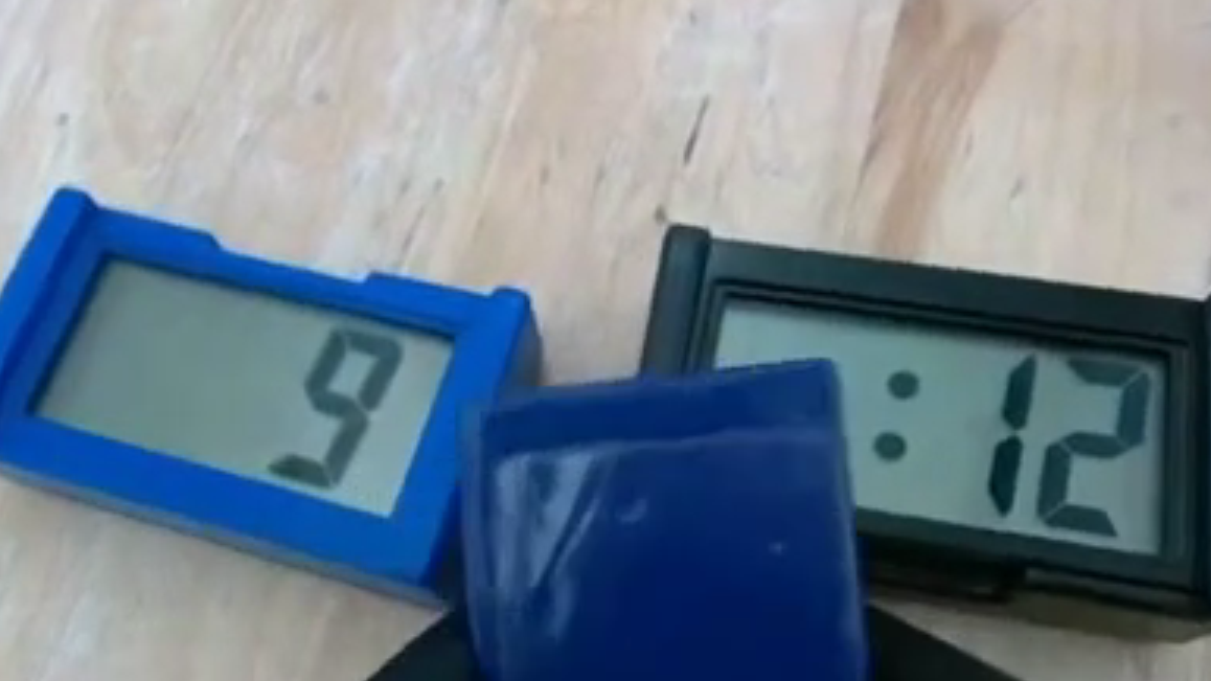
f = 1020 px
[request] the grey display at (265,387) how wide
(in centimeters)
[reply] Best guess: 2.1 cm.
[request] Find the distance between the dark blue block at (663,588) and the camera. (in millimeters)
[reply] It's about 87 mm away.
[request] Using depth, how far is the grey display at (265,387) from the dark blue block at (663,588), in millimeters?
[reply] roughly 56 mm
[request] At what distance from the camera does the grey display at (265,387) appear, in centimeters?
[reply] It's about 11.8 cm away.
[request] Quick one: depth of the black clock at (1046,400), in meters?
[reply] 0.110 m or so.
